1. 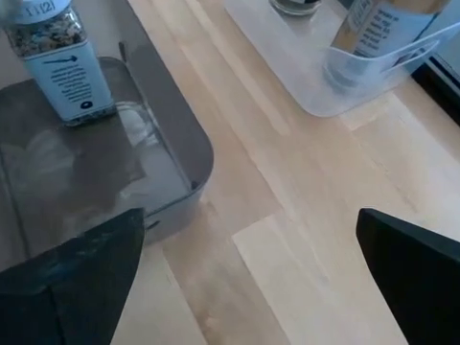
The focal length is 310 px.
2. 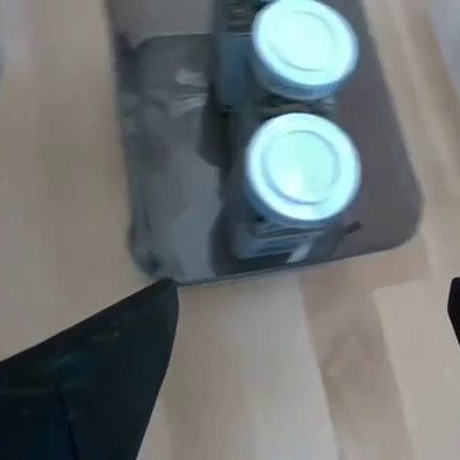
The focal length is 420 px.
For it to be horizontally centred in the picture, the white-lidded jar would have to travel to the left.
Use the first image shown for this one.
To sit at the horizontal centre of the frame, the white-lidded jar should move right.
